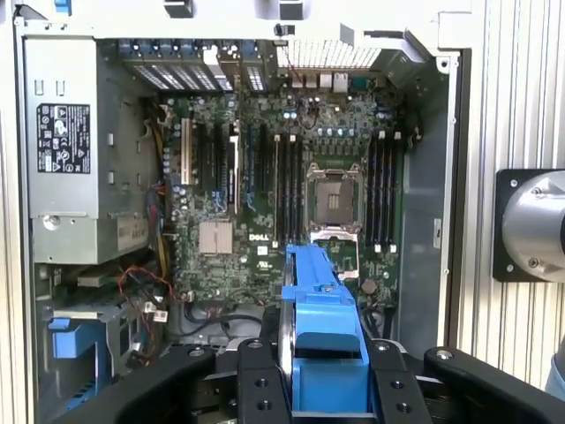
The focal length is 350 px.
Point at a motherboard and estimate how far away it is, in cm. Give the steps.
Location: (267, 171)
Endpoints: (169, 192), (401, 192)
Size in the image = 401 - 169 = 232 px
Actual size: about 31.2 cm
Distance from the camera = focal length * actual size / size in the image = 350 * 31.2 / 232 = 47.1 cm
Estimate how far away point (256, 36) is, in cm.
31.1
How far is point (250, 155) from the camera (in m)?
0.466
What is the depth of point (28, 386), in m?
0.345
